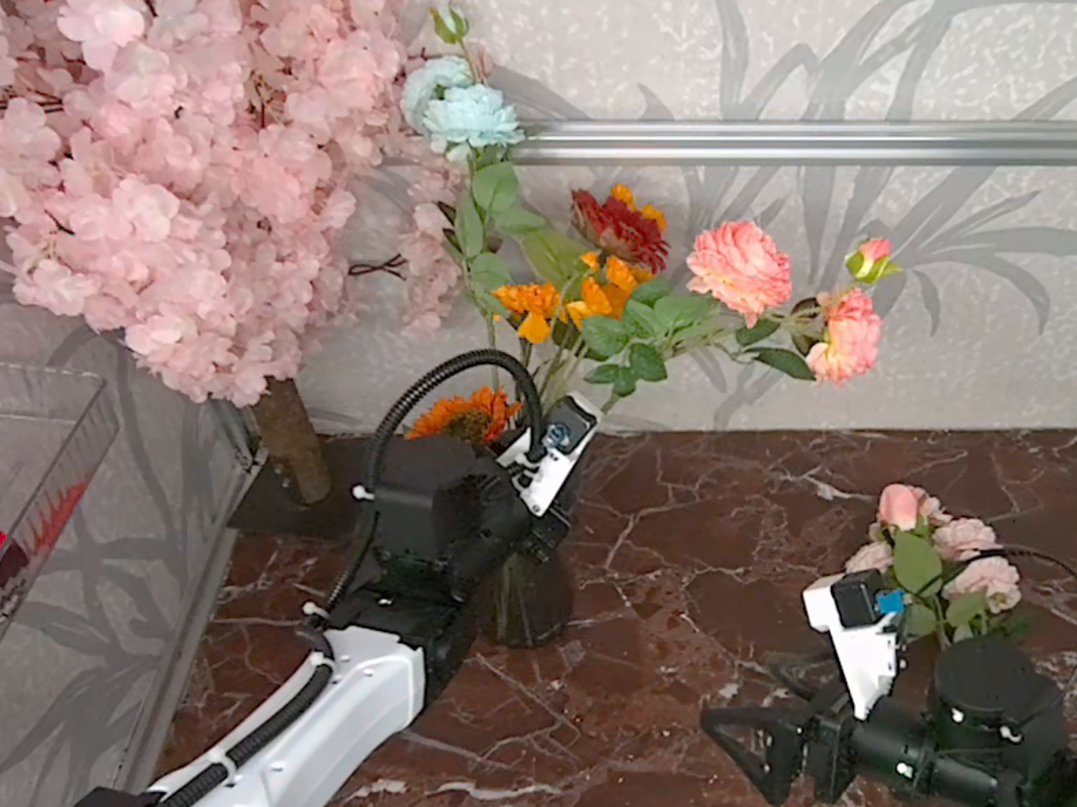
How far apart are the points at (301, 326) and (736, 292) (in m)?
0.449
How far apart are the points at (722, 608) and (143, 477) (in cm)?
63.0
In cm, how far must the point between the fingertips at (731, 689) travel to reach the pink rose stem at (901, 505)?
39.5
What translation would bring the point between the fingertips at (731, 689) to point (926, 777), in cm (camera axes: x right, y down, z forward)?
12.0, 4.2, -8.8
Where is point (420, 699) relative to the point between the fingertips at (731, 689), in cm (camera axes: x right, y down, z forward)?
-19.8, -1.1, -10.2
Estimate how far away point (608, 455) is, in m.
1.223
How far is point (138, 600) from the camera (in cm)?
106.2
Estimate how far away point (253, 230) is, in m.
0.878
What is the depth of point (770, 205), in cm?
104.5
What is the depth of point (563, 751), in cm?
97.0
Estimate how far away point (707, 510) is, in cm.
116.9
